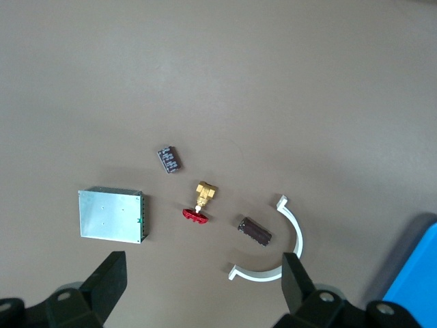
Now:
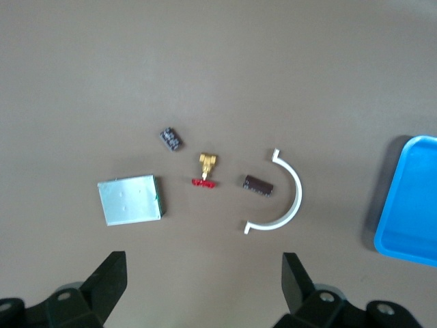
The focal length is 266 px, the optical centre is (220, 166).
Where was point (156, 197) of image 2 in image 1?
[139, 220]
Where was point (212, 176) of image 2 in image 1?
[207, 209]
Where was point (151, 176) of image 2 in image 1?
[138, 196]
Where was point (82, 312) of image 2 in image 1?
on the gripper
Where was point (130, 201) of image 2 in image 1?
[109, 218]
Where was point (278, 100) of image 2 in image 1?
[299, 142]
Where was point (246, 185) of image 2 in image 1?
[241, 229]
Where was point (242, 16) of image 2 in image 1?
[278, 39]
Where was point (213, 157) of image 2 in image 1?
[212, 190]
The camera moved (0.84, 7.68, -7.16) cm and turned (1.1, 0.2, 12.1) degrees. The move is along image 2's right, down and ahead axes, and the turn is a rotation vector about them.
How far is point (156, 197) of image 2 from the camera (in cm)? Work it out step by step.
Same point in image 1: (139, 220)
Lens distortion: small
Corrected for the turn = (139, 220) rotated by (-1.1, -0.2, -12.1) degrees = (151, 241)
Shift in y = 241 - 197 = 44 px
Pixels from centre = 241 - 166 = 75 px
Depth = (focal length · move down - pixels from centre · move ahead) / shift = (266 · 7.68 - 75 · (-7.16)) / 44 = (2042.88 - (-537)) / 44 = 2579.88 / 44 = 58.6 cm
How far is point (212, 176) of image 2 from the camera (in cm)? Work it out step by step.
Same point in image 1: (207, 209)
Lens distortion: small
Corrected for the turn = (207, 209) rotated by (-1.1, -0.2, -12.1) degrees = (216, 216)
Shift in y = 216 - 176 = 40 px
Pixels from centre = 216 - 166 = 50 px
Depth = (focal length · move down - pixels from centre · move ahead) / shift = (266 · 7.68 - 50 · (-7.16)) / 40 = (2042.88 - (-358)) / 40 = 2400.88 / 40 = 60.0 cm
